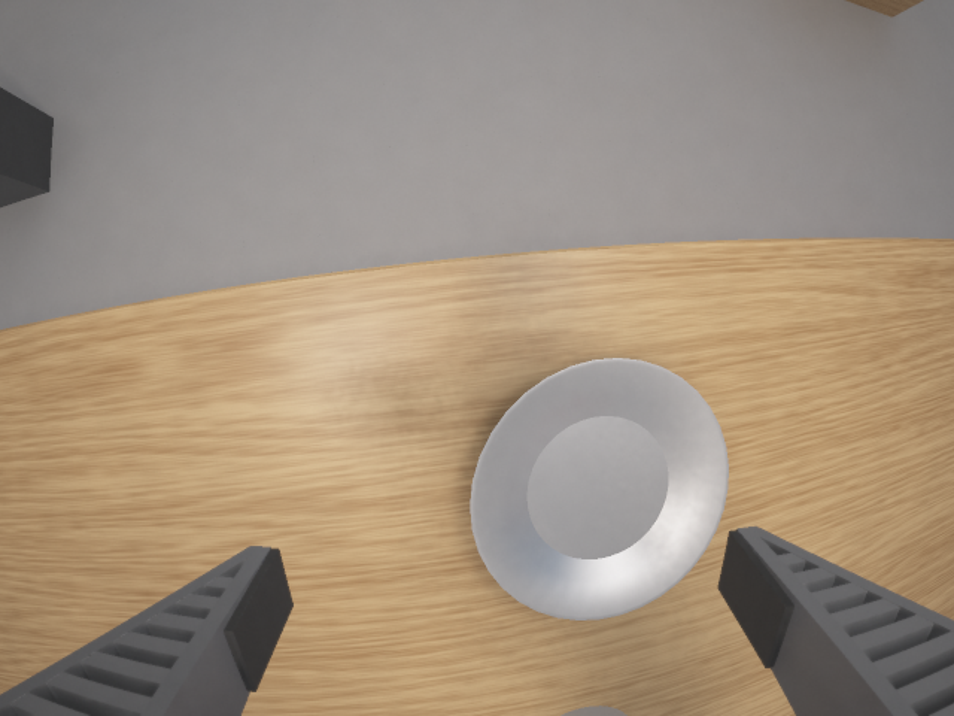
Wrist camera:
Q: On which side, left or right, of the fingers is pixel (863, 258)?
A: right
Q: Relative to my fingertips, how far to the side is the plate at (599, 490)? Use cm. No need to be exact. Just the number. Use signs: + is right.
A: 7
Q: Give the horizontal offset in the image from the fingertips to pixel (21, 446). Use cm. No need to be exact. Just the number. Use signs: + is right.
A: -33
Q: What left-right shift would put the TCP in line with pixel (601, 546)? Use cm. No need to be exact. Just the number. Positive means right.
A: 7
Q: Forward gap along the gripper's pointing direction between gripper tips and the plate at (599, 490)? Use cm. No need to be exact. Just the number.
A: 23
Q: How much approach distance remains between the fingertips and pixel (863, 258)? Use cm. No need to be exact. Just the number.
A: 29
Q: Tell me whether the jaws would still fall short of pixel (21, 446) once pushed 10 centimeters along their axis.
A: yep
